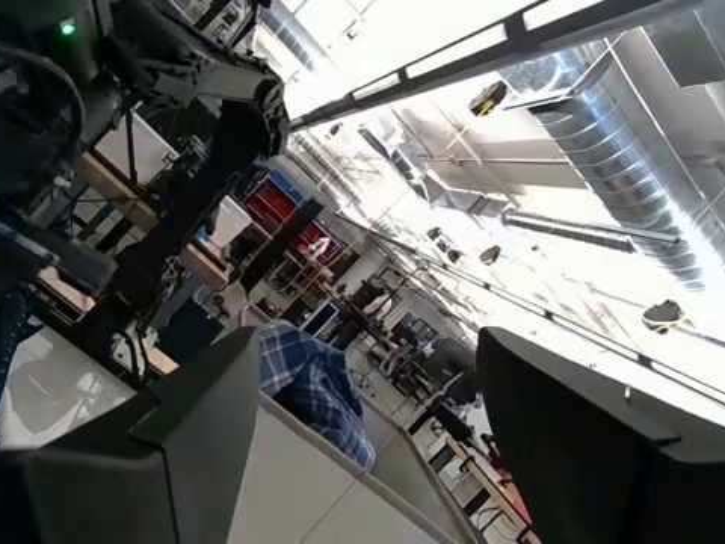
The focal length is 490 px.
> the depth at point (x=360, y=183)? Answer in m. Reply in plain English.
In camera coordinates, point (x=360, y=183) has a depth of 4.89 m.
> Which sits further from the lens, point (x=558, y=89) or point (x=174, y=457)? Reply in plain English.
Between point (x=174, y=457) and point (x=558, y=89), the object deeper in the scene is point (x=558, y=89).
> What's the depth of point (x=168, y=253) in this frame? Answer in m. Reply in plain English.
Point (x=168, y=253) sits 0.63 m from the camera.
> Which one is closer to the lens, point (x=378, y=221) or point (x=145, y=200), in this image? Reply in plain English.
Measured from the camera, the closer of point (x=378, y=221) and point (x=145, y=200) is point (x=145, y=200).
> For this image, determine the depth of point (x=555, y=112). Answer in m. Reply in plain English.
The range from the camera to point (x=555, y=112) is 2.58 m.
